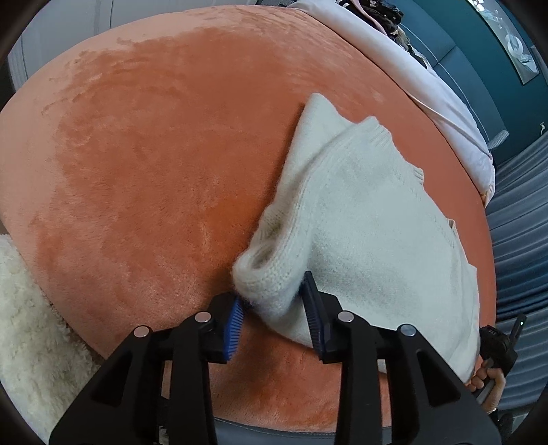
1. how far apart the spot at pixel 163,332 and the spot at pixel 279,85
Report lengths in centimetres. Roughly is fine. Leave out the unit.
25
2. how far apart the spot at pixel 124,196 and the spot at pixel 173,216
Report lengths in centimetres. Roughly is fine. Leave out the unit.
3
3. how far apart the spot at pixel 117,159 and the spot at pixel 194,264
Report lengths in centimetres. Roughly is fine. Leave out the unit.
8
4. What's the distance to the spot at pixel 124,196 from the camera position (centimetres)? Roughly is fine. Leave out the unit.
10
